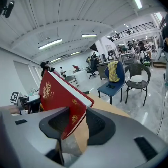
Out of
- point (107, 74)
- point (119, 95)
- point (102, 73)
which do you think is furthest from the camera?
point (102, 73)

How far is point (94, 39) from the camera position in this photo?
12.138 ft

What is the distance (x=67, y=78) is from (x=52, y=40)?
7.705 ft

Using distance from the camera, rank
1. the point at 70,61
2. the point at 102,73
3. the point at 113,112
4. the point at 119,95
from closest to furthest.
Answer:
1. the point at 113,112
2. the point at 119,95
3. the point at 102,73
4. the point at 70,61

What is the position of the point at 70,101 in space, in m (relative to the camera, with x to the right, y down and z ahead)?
(-0.032, 0.041, 0.111)

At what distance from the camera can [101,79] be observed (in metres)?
2.349

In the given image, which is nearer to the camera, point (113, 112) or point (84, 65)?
point (113, 112)

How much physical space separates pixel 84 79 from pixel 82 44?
3.658m

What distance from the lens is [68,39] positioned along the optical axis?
256.4 centimetres

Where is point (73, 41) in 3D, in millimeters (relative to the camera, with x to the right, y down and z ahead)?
(-714, -3254, 3135)

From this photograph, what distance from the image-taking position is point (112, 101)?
108.6 centimetres

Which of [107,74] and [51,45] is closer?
[107,74]

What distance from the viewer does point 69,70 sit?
4838 millimetres

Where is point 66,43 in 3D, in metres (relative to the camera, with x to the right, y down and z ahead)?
(-1.242, -3.000, 2.920)

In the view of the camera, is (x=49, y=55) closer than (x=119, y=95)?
No

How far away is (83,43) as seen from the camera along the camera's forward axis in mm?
4082

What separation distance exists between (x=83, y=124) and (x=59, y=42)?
4001 millimetres

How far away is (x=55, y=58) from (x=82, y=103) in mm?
5590

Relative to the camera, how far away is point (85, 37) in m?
3.063

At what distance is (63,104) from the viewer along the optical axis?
11.8 cm

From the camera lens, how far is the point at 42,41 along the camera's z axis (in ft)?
4.966

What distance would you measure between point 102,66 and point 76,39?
120.07 inches

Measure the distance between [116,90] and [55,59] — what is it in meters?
5.453
